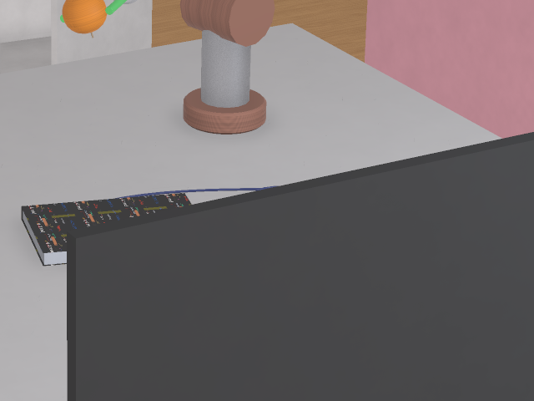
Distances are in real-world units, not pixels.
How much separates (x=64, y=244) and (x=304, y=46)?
0.95 meters

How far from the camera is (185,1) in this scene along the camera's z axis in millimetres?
3669

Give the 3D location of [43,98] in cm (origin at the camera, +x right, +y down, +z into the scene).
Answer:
(-35.4, -16.1, 381.1)

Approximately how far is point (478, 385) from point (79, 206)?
2.680 feet

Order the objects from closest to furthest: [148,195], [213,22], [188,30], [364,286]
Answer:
1. [364,286]
2. [148,195]
3. [213,22]
4. [188,30]

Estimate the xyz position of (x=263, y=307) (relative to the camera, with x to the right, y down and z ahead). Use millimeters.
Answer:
(-4, 114, 2551)

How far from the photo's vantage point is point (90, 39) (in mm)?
4724

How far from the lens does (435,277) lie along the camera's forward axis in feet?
8.75

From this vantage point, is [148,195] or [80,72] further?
[80,72]

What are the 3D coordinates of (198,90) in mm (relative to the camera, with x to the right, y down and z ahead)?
(-108, -172, 3767)

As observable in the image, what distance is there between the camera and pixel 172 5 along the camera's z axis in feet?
20.45

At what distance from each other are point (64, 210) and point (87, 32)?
0.27 meters

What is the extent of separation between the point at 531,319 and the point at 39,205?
876 mm

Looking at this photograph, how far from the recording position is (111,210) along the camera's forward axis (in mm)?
3364

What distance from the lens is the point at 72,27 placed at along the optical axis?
3.45 meters

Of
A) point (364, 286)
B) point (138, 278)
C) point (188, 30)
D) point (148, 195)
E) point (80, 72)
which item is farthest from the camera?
point (188, 30)

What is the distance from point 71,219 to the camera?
3.33m

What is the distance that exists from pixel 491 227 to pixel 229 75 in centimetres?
106.5

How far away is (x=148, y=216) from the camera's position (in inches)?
96.28

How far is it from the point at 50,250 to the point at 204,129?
531 mm

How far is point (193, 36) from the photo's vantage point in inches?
236.88

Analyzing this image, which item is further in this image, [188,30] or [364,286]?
[188,30]
